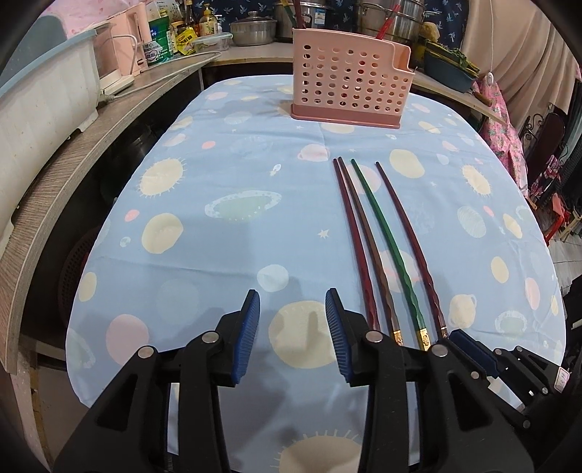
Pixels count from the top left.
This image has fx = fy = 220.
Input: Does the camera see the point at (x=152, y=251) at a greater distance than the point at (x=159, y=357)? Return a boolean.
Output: True
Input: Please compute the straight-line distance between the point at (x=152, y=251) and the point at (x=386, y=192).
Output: Approximately 24.9 centimeters
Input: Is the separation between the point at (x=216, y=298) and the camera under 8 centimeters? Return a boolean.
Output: False
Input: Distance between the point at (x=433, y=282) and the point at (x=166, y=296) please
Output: Approximately 23.3 centimeters
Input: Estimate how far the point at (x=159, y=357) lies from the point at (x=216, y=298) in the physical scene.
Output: Approximately 10.0 centimeters
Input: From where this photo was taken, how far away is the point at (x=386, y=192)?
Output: Approximately 22.8 centimeters
